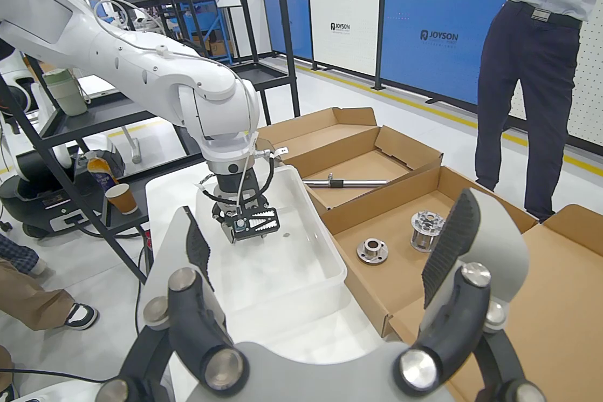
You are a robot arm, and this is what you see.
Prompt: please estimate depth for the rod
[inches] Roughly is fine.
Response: Close to 25 in.

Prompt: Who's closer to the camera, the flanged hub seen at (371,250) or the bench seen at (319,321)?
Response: The bench, it seems.

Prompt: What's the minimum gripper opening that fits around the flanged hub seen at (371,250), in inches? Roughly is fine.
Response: The flanged hub seen at (371,250): about 2 in.

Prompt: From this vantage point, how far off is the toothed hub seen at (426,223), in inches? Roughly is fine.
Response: Maybe 18 in.

